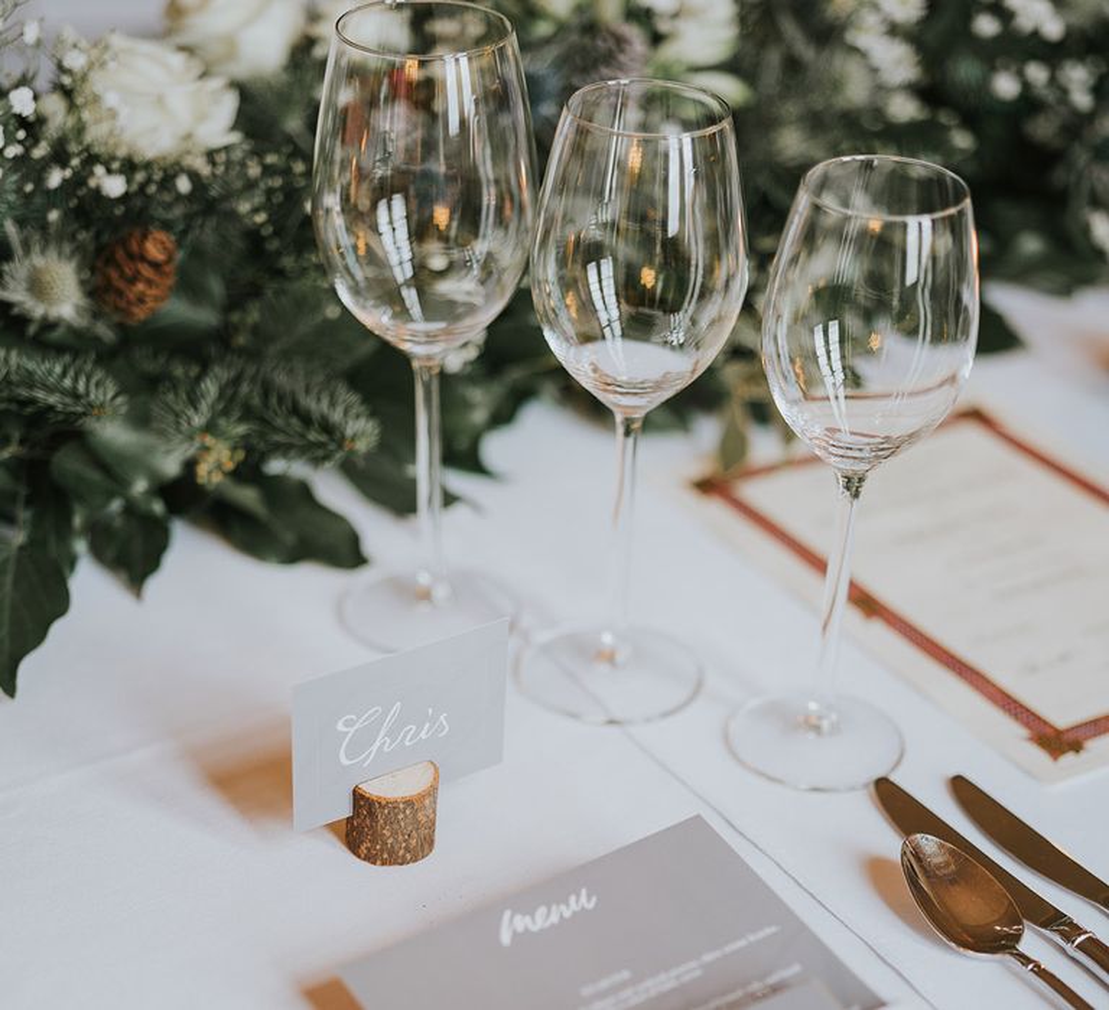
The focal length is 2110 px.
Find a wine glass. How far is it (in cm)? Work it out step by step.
Pixel: (634, 335)
Edges: (608, 720), (651, 84)
Apparent size = sqrt((651 - 608)**2 + (720 - 84)**2) = 637 px
Physical size ~ 21.2 cm
Depth = focal length * physical size / apparent size = 2110 * 21.2 / 637 = 70.2 cm
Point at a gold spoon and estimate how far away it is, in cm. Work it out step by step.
Pixel: (971, 906)
Edges: (904, 843), (1092, 1009)
Apparent size = sqrt((1092 - 904)**2 + (1009 - 843)**2) = 251 px
Physical size ~ 8.0 cm
Depth = focal length * physical size / apparent size = 2110 * 8.0 / 251 = 67.3 cm
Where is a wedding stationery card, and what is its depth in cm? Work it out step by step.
Pixel: (621, 942)
Edges: (340, 973), (812, 934)
Apparent size = sqrt((812 - 340)**2 + (973 - 934)**2) = 474 px
Physical size ~ 14.4 cm
Depth = focal length * physical size / apparent size = 2110 * 14.4 / 474 = 64.1 cm
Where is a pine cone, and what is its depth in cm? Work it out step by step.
Pixel: (136, 274)
Edges: (113, 315), (161, 230)
Apparent size = sqrt((161 - 113)**2 + (315 - 230)**2) = 98 px
Physical size ~ 3.7 cm
Depth = focal length * physical size / apparent size = 2110 * 3.7 / 98 = 79.7 cm
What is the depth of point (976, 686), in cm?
79.5
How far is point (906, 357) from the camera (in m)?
0.666
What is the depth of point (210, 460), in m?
0.832
